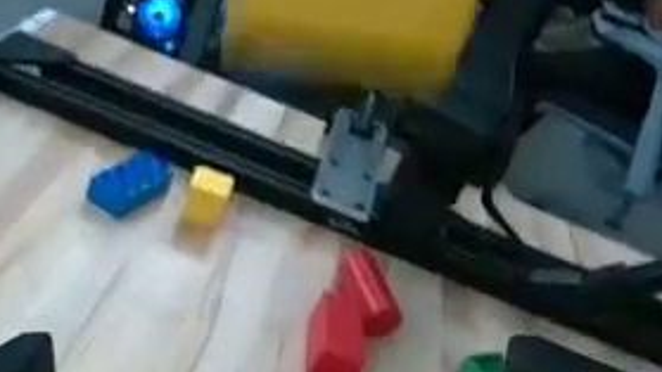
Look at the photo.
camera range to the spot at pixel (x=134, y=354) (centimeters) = 44
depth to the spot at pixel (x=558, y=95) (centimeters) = 221
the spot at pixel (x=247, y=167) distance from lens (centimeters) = 64
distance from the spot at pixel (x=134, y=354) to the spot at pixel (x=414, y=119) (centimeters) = 27
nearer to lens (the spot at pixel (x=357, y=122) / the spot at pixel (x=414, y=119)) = spot at pixel (x=414, y=119)
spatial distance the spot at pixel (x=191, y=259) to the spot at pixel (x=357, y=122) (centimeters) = 28
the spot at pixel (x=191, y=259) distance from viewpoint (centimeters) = 54
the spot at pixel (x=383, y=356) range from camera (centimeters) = 53
